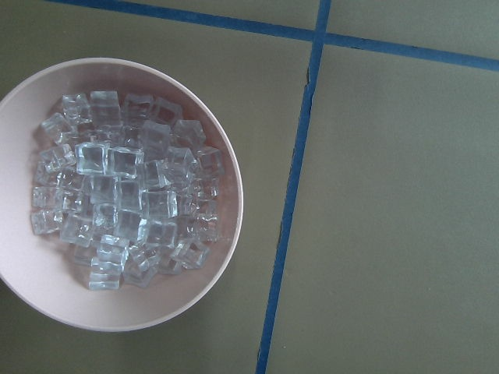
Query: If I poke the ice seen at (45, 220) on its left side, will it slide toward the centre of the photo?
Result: Yes.
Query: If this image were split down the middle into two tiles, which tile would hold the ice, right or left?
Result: Left.
